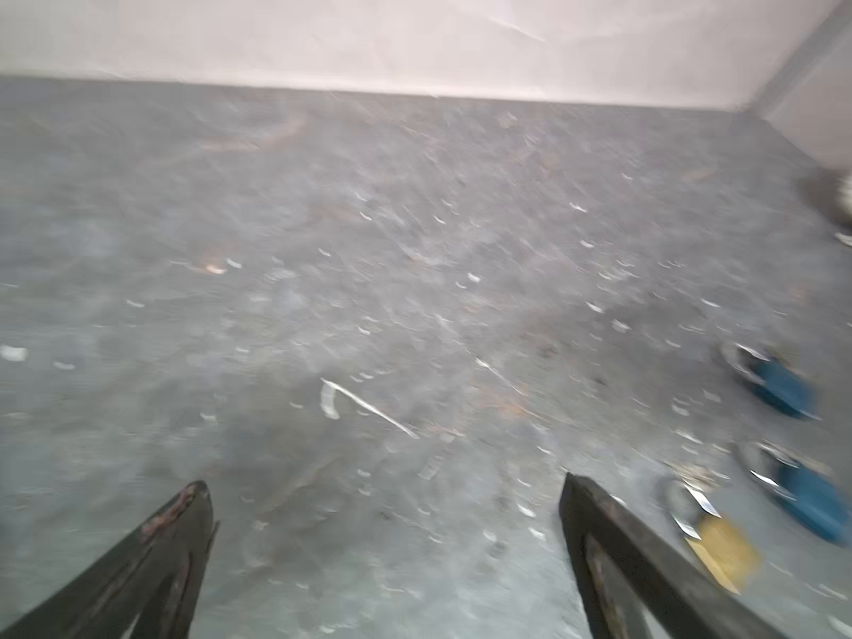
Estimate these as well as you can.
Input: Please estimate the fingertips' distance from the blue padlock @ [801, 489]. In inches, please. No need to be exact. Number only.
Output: 13
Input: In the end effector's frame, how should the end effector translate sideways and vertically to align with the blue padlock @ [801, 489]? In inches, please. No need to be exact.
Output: right: 11, down: 5
